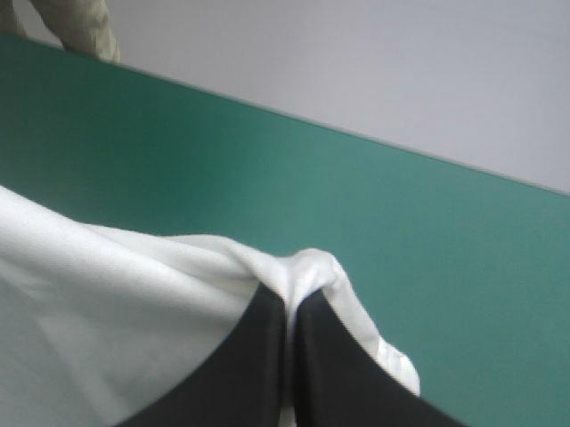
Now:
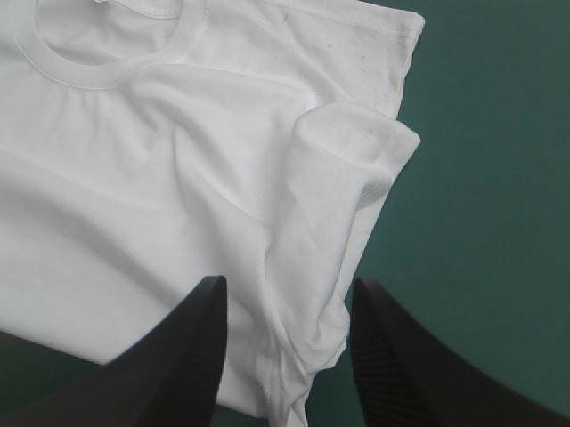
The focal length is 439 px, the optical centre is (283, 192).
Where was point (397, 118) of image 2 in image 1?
out of view
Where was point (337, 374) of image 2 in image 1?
out of view
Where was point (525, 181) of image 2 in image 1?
out of view
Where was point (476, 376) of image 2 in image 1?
on the gripper
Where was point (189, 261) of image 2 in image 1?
out of view
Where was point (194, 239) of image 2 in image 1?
out of view
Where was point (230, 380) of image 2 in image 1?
out of view
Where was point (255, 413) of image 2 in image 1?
out of view
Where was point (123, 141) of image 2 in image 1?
out of view
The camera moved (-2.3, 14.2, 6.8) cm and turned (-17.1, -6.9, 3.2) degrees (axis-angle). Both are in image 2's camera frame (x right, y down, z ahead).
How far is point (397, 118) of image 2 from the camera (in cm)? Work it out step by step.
In image 1: out of view, so can't triangulate
Depth by eye ≈ 34.8 cm
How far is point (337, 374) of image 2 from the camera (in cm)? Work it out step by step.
In image 1: out of view, so can't triangulate
Depth by eye ≈ 29.4 cm
